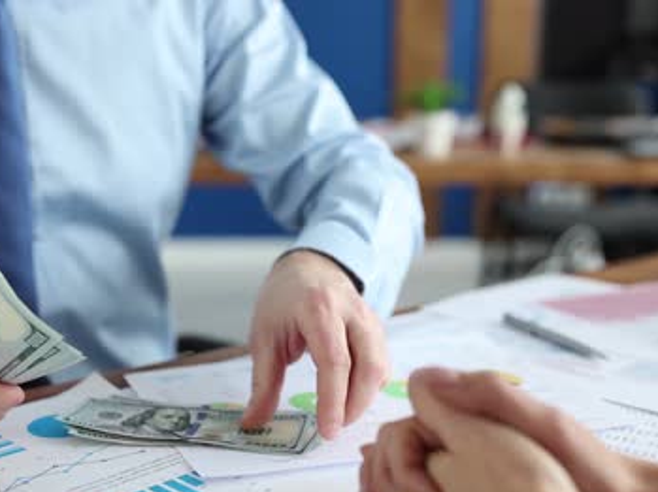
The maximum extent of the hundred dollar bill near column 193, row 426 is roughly 153 millimetres.
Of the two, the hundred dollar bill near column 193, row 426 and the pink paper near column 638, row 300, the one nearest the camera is the hundred dollar bill.
